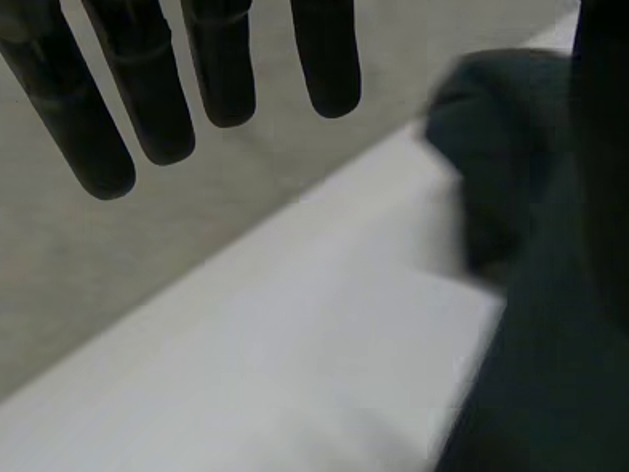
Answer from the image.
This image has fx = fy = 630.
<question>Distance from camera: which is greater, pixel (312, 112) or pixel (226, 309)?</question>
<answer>Pixel (312, 112).</answer>
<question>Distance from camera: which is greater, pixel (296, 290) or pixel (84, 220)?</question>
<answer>Pixel (84, 220).</answer>
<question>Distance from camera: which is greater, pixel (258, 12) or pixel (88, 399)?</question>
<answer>Pixel (258, 12).</answer>
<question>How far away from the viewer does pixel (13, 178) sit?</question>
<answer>655 mm.</answer>
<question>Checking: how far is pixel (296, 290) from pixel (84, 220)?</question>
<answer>264 mm.</answer>
